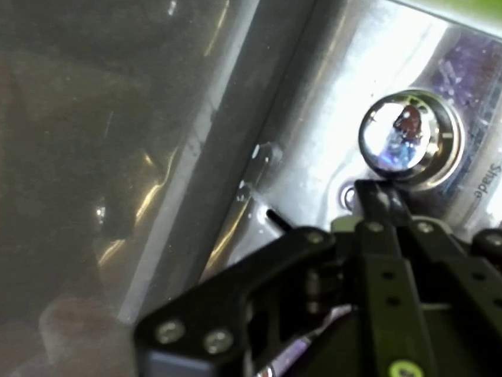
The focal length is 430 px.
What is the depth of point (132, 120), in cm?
21.0
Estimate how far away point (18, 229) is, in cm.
20.1
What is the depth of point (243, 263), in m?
0.109
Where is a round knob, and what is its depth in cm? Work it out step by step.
Pixel: (409, 131)
Edges: (362, 120), (461, 152)
Span in pixels = √((461 - 362)² + (152 - 120)²) = 104 px
Actual span ≈ 3.9 cm
Distance = focal length × actual span / span in pixels = 430 × 3.9 / 104 = 16.1 cm
